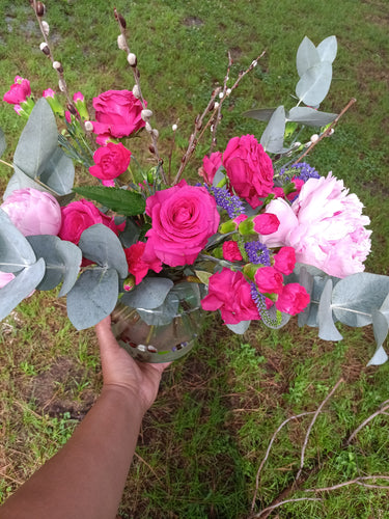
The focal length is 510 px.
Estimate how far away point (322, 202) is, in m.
0.461
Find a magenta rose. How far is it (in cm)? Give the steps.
Position in the image: (179, 223)
Endpoints: (162, 261), (198, 187)
Size in the image = √((198 - 162)² + (261 - 187)²) = 82 px
Physical size ≈ 7.0 cm
Distance = focal length × physical size / size in the image = 510 × 7.0 / 82 = 43.5 cm
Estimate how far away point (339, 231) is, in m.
0.458
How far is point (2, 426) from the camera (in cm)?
97.9
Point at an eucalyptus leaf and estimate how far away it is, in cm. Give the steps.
Position in the image: (36, 140)
Endpoints: (28, 175), (47, 102)
Size in the image = √((47 - 28)² + (175 - 102)²) = 75 px
Physical size ≈ 6.9 cm
Distance = focal length × physical size / size in the image = 510 × 6.9 / 75 = 46.9 cm
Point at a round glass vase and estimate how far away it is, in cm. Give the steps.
Position in the image: (161, 326)
Endpoints: (119, 344), (200, 308)
Size in the image = √((200 - 119)² + (344 - 308)²) = 89 px
Physical size ≈ 12.5 cm
Distance = focal length × physical size / size in the image = 510 × 12.5 / 89 = 71.6 cm
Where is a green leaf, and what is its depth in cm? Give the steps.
Position in the image: (115, 199)
Endpoints: (74, 188), (145, 208)
Size in the image = √((145 - 74)² + (208 - 188)²) = 74 px
Physical size ≈ 6.7 cm
Distance = focal length × physical size / size in the image = 510 × 6.7 / 74 = 46.2 cm
